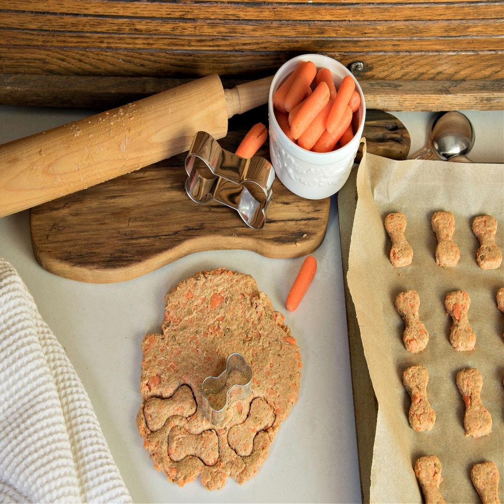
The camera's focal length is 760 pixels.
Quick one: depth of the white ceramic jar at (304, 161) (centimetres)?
67.9 centimetres.
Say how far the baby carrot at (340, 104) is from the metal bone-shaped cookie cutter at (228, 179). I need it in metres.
0.120 metres.
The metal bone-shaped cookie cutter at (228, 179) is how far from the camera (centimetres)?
68.7 centimetres.
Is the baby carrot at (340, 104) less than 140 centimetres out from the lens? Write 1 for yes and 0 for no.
1
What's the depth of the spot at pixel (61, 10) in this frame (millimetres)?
681 millimetres.
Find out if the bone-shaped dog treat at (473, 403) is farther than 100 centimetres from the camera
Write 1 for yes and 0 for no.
0
